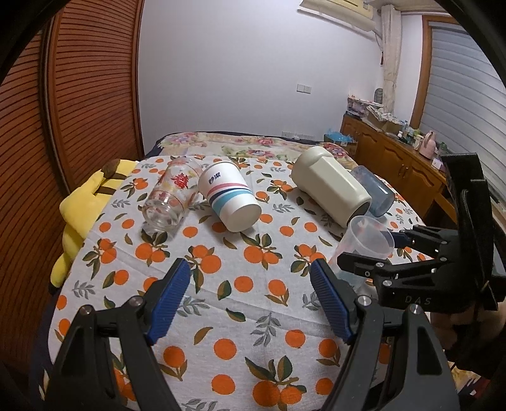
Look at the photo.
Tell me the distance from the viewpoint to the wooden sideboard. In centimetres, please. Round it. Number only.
130
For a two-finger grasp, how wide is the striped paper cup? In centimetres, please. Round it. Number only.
6
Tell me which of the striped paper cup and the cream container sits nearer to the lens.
striped paper cup
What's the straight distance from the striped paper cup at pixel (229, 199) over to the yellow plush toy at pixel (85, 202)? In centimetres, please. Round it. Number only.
41
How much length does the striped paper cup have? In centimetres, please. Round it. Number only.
10
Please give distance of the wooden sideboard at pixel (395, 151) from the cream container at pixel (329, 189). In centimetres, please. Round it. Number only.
160
